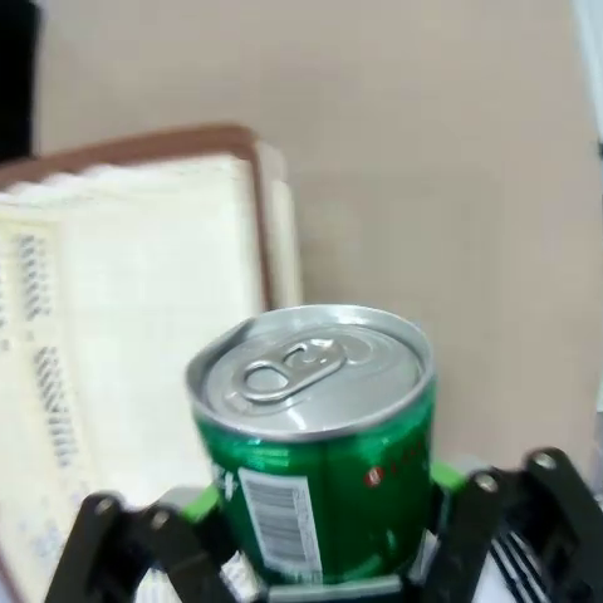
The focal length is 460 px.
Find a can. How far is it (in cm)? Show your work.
Location: (313, 396)
Edges: (205, 444), (430, 444)
Size in the image = 430 - 205 = 225 px
Real size ~ 5.1 cm
Distance = focal length * real size / size in the image = 460 * 5.1 / 225 = 10.4 cm
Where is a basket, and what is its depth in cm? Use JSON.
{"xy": [76, 273], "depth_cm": 42.2}
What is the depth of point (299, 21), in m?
0.385
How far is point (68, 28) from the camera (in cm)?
38.7
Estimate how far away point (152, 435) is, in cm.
44.4
